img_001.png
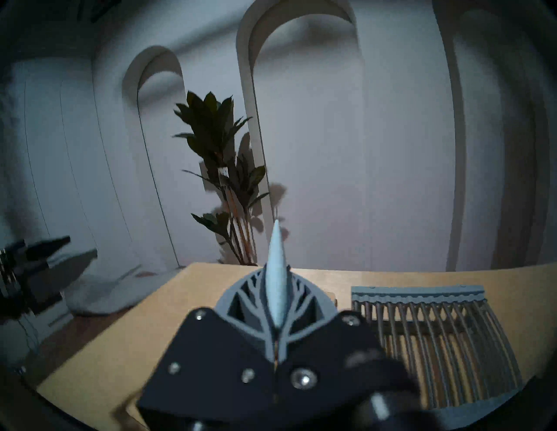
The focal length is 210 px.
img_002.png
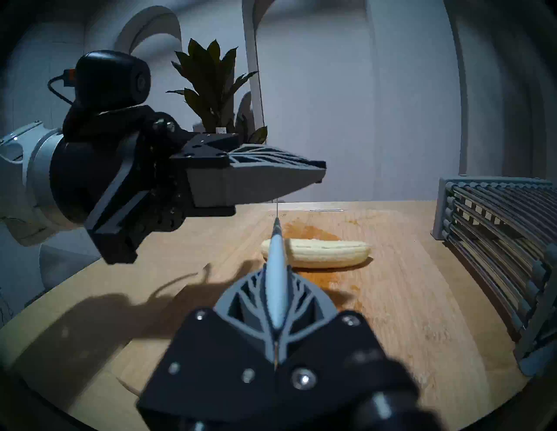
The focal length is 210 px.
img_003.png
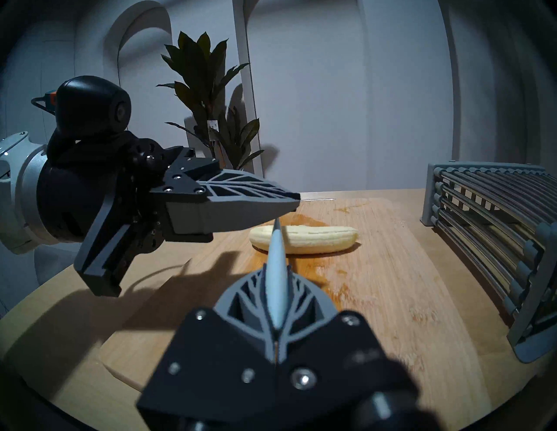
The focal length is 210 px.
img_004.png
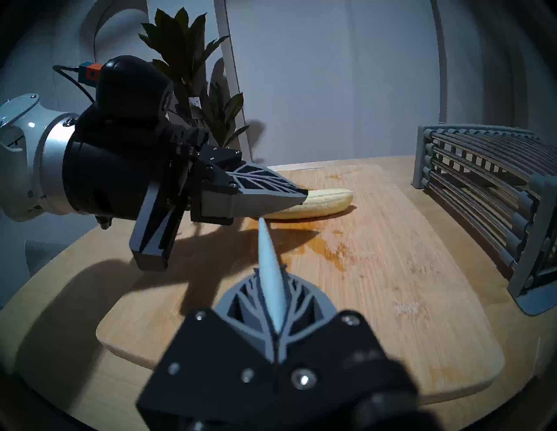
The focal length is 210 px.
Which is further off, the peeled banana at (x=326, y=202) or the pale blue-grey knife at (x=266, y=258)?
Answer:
peeled banana
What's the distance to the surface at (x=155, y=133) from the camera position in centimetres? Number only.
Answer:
12
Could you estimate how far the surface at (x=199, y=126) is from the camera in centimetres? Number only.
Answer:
130
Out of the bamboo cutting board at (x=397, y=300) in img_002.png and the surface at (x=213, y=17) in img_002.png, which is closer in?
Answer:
bamboo cutting board at (x=397, y=300) in img_002.png
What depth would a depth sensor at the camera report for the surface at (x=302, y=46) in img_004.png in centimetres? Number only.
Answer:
126
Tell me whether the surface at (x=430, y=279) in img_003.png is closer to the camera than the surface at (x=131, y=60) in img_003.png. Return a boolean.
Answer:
true
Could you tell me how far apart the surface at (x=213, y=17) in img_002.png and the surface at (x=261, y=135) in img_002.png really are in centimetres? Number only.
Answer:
91
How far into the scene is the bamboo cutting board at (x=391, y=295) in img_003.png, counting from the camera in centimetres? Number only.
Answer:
16
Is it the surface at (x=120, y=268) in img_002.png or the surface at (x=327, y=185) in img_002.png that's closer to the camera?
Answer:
surface at (x=120, y=268) in img_002.png
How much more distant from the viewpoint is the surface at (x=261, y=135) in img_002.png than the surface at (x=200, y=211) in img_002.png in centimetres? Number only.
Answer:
121
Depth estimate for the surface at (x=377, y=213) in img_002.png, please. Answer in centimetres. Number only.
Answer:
36
